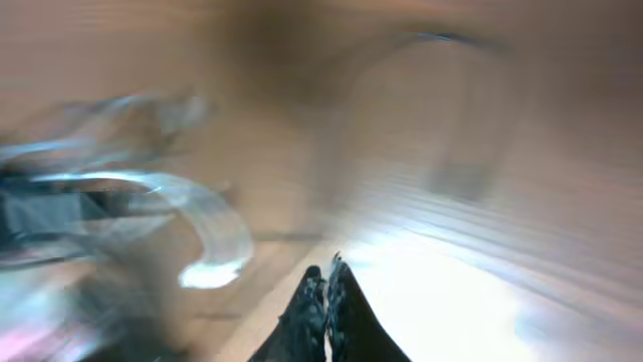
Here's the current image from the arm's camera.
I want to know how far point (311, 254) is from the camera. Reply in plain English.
In camera coordinates, point (311, 254) has a depth of 0.283 meters.
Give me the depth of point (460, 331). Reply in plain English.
Point (460, 331) lies at roughly 0.223 meters from the camera.
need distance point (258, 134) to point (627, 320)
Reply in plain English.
Between point (258, 134) and point (627, 320), the distance is 0.288 meters.
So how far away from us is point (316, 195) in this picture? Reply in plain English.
Point (316, 195) appears at a camera distance of 0.278 meters.
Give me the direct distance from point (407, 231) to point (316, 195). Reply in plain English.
Point (316, 195) lies at a distance from point (407, 231) of about 0.081 meters.
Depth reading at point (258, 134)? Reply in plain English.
Point (258, 134) sits 0.309 meters from the camera.
